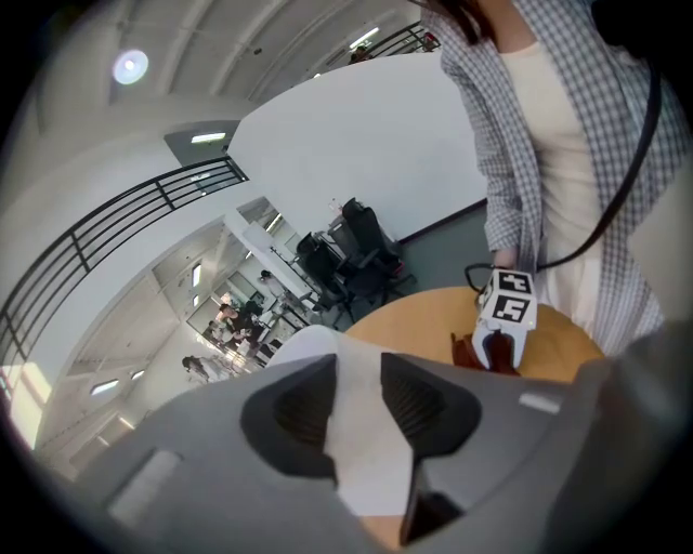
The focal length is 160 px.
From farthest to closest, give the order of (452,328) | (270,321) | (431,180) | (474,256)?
1. (270,321)
2. (431,180)
3. (474,256)
4. (452,328)

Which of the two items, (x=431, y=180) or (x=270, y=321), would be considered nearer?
(x=431, y=180)

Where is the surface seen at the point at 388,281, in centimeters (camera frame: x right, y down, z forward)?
(32.7, 5.9, 147.4)

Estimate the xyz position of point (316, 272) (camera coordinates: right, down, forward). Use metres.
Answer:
(-0.361, -0.034, 1.622)

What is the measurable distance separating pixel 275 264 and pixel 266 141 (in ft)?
6.478

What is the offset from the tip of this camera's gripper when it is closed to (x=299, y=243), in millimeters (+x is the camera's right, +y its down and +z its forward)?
(-511, -353, 1377)

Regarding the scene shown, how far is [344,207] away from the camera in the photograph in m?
1.540

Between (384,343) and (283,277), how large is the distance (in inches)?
90.93

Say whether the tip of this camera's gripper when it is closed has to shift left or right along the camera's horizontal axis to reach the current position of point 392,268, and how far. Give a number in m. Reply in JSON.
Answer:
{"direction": "right", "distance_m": 0.351}

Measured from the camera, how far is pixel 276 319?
2.319 metres

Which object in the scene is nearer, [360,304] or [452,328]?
[452,328]

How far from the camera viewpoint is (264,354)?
208.8cm

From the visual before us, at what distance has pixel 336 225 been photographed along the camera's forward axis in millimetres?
1911

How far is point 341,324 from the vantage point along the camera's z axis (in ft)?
6.468

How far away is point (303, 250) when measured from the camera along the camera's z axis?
4.923 ft

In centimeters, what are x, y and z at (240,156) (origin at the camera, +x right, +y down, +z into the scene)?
(-198.8, -212.9, 218.1)

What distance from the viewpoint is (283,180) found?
7.563ft

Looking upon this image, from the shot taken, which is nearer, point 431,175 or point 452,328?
point 452,328

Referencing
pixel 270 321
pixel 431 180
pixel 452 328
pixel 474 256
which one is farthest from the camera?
pixel 270 321

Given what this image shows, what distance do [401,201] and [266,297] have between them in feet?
13.930

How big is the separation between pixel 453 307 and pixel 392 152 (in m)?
2.050

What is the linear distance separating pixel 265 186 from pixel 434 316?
10.367 feet

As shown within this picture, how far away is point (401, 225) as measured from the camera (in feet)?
7.524

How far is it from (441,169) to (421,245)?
3.386 ft

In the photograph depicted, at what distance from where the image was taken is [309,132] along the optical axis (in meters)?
1.757

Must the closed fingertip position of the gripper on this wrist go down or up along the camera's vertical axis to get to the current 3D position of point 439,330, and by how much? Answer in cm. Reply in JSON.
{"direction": "down", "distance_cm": 10.7}

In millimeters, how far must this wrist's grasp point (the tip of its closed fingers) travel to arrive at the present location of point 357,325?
610
